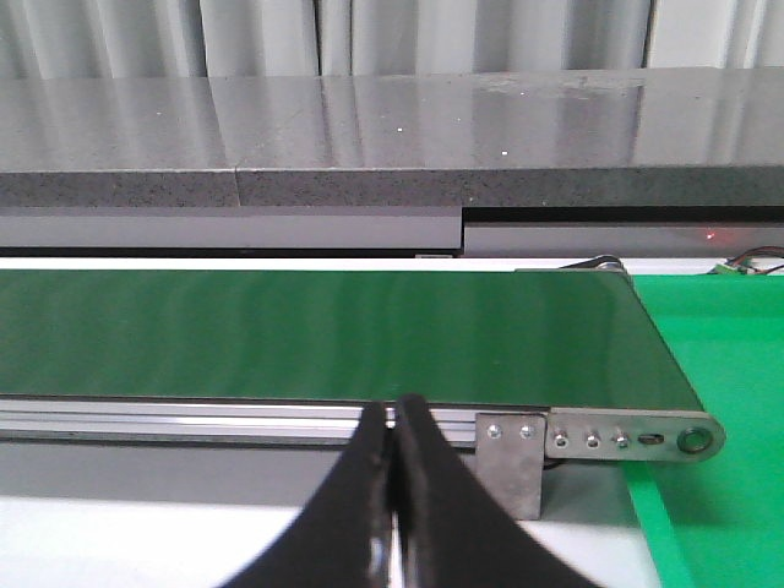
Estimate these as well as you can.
Q1. Would you need to slide right to line up with the green conveyor belt @ [308, 332]?
A1. No.

Q2. How far to go forward till I'm level with the green conveyor belt @ [308, 332] in centimeters?
A2. 23.0

